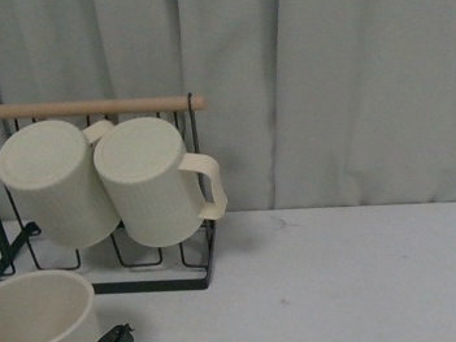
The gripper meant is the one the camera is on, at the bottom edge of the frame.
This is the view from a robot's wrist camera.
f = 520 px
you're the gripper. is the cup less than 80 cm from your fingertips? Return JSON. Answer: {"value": true}
